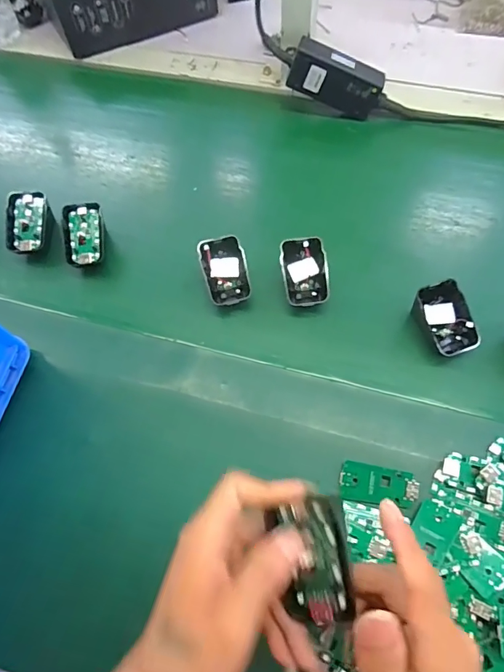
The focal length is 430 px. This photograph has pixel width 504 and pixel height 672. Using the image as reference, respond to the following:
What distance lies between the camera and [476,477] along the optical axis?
13.88 inches

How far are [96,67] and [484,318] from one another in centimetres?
66.5

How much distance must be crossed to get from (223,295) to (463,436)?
10.49 inches

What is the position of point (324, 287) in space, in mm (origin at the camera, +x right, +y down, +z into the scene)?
(74, -48, 443)

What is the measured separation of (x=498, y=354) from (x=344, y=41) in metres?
0.52

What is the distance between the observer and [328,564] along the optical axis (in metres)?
0.23

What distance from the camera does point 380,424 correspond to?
385 millimetres

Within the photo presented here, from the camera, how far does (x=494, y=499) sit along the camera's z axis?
339 mm

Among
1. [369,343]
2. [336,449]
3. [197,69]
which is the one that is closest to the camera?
[336,449]

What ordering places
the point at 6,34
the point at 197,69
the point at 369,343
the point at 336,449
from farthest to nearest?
the point at 6,34, the point at 197,69, the point at 369,343, the point at 336,449

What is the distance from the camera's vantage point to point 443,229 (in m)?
0.50

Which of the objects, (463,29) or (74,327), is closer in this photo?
(74,327)

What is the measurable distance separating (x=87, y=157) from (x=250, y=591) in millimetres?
566

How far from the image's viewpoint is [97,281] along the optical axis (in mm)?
493

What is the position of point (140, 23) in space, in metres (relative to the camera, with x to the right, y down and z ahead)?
(-0.167, -0.468, 0.684)

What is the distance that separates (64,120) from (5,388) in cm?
45.6

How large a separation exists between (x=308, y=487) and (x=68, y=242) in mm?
379

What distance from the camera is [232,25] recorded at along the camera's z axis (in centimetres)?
70.7

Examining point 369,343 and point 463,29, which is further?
point 463,29

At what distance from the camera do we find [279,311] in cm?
47.1

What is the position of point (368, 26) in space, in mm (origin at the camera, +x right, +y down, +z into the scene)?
(181, -473, 692)

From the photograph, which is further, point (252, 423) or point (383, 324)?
point (383, 324)

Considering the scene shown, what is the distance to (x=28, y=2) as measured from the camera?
74.3cm
